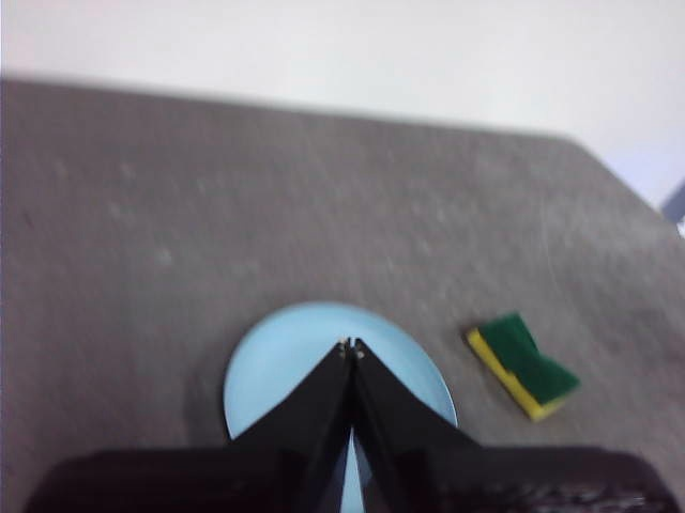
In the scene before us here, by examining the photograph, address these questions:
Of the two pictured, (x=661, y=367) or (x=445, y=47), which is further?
(x=445, y=47)

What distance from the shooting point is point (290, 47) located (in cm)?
73.1

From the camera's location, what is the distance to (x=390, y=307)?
0.548 meters

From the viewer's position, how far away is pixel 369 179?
730 millimetres

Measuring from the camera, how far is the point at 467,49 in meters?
0.852

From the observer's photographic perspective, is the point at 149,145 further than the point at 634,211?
No

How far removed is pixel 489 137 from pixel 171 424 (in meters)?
0.844

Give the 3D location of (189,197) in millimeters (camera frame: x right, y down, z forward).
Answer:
(-187, -70, 567)

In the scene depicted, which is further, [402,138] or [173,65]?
[402,138]

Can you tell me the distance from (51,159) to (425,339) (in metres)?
0.453

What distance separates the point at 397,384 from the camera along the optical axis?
10.1 cm

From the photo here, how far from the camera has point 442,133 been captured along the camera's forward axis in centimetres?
93.6

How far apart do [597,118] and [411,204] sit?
67.2cm

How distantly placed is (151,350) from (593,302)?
0.584 m

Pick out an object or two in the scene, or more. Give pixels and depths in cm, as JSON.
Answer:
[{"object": "plate", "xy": [279, 374], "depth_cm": 43.6}, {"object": "cloth", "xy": [524, 367], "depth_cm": 49.5}]

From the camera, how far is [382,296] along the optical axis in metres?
0.557

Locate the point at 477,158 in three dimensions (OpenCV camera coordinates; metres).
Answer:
(0.237, -0.184, 0.908)

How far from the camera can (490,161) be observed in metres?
0.917
